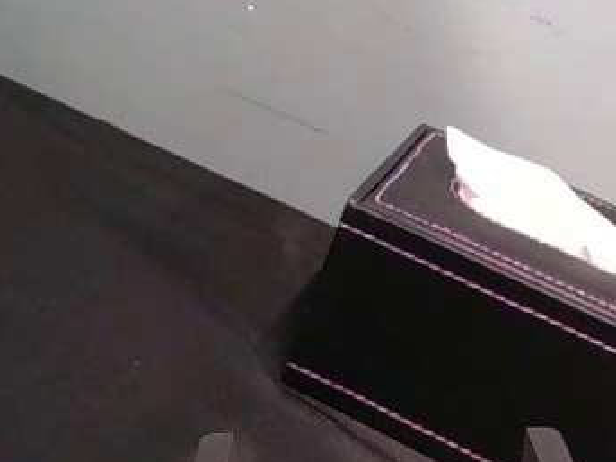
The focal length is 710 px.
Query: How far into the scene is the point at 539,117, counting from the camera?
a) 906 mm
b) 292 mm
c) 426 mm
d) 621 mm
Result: d)
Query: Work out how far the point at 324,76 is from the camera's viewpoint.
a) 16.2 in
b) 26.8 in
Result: b)
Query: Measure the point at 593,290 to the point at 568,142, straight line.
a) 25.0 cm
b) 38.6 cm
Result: b)
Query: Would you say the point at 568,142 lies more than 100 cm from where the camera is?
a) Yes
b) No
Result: b)
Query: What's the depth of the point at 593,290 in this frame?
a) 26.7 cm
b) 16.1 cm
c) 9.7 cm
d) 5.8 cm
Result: a)
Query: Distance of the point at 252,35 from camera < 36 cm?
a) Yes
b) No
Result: b)
